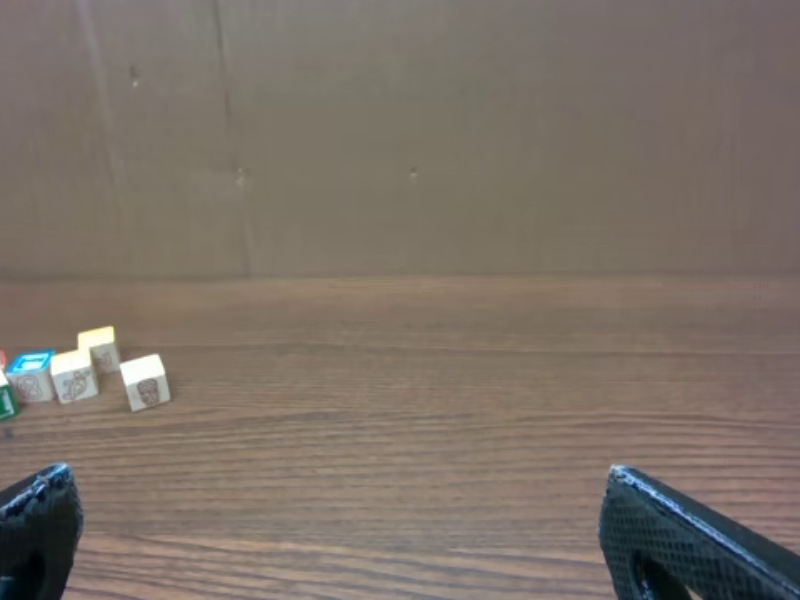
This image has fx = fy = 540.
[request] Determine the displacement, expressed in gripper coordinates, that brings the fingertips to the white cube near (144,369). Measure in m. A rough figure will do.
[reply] left 0.15, down 0.16 and forward 0.29
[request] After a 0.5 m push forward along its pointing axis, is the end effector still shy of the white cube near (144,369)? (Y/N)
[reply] N
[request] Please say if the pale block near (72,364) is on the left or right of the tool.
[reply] left
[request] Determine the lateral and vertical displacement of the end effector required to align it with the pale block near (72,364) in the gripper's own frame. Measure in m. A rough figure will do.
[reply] left 0.22 and down 0.16
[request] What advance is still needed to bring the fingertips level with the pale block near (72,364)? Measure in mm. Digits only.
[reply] 301
